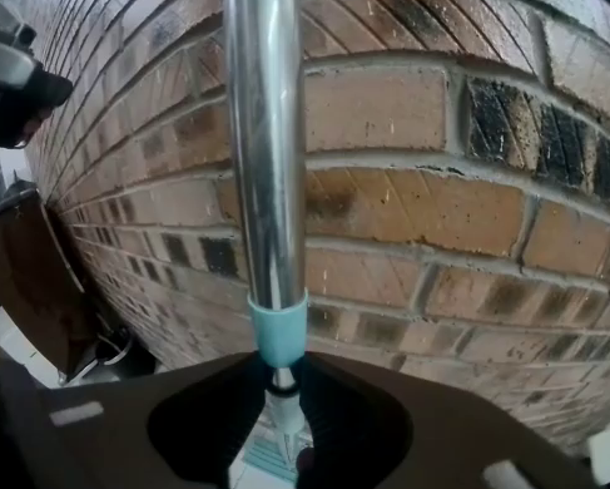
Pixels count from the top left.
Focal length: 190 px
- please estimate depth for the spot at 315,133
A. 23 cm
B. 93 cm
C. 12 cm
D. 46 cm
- C
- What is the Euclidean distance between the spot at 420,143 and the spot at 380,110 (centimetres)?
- 3 cm.
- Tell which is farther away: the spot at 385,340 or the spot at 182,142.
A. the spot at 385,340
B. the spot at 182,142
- A
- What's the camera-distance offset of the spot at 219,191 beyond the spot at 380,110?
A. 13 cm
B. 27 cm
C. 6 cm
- C
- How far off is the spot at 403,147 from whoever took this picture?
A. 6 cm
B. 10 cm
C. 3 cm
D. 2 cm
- B
